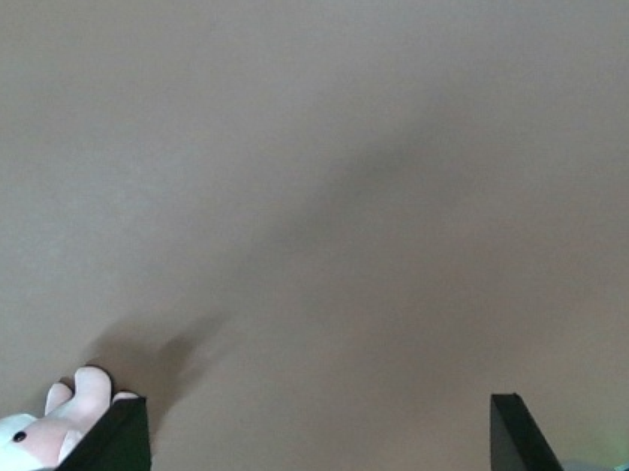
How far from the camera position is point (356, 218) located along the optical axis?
59.6 cm

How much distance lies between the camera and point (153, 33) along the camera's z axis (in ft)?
1.802

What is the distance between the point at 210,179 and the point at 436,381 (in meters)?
0.336

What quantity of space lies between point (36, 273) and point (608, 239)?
61.7 cm

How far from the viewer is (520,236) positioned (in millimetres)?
578

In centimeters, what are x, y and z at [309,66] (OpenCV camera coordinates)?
(-0.4, -16.0, 54.0)

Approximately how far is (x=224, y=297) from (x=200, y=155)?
0.163 meters

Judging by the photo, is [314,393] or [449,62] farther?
[314,393]

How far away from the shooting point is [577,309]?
0.602 metres

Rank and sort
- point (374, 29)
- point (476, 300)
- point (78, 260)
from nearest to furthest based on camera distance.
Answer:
point (374, 29) < point (476, 300) < point (78, 260)

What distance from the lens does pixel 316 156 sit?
57.5 cm

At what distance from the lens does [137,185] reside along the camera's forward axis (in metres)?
0.615

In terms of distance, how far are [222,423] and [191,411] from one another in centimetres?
4.0

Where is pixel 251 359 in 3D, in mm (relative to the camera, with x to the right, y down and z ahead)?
(-71, 140, 683)

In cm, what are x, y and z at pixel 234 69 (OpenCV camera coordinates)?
(-7.6, -15.9, 55.2)

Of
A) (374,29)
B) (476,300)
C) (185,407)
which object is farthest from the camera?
(185,407)

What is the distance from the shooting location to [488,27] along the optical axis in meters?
0.502

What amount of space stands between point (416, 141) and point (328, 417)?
13.75 inches

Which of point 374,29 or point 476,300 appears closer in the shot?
point 374,29

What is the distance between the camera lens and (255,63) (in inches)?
21.51

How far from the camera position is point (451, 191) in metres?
0.570

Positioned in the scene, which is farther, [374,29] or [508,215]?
[508,215]

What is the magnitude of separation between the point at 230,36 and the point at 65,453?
0.443 metres
